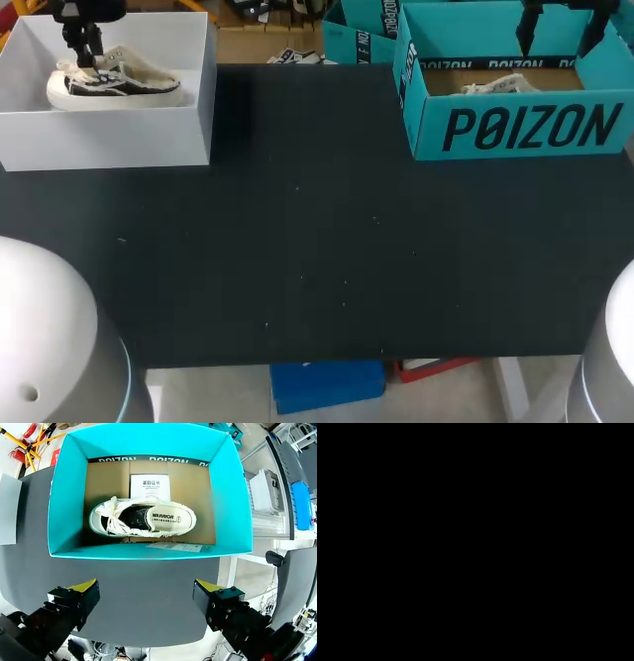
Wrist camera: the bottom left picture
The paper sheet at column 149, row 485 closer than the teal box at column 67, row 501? no
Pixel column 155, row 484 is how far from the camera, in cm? The depth is 34.1 cm.
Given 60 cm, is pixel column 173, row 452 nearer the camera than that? yes
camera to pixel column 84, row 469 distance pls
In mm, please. 291 mm from the camera.
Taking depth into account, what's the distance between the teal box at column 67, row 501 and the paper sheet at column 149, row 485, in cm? 22.3 cm or so.
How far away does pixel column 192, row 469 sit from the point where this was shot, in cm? Close to 34.3 cm.
